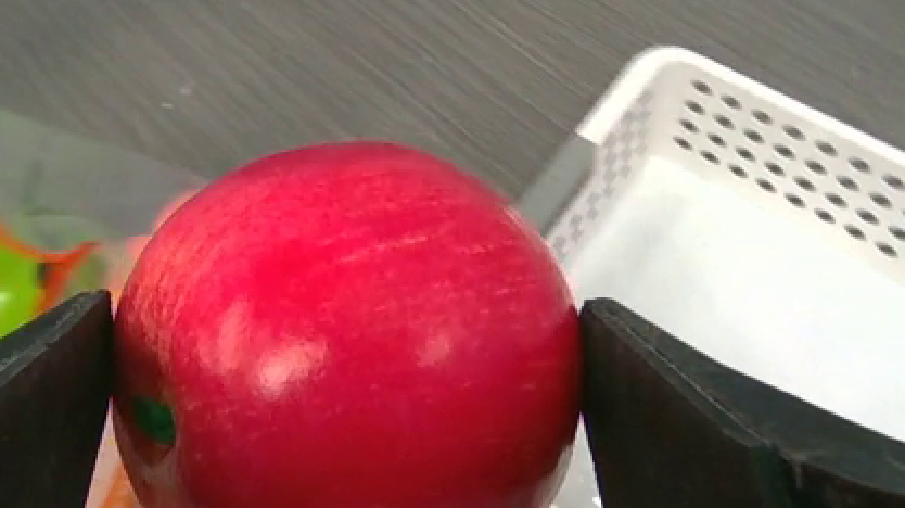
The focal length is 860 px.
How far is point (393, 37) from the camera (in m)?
0.524
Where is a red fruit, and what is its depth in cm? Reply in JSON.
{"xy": [350, 326], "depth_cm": 11.5}
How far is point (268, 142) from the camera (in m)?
0.506
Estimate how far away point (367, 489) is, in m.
0.113
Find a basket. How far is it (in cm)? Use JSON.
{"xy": [804, 250], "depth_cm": 41.4}
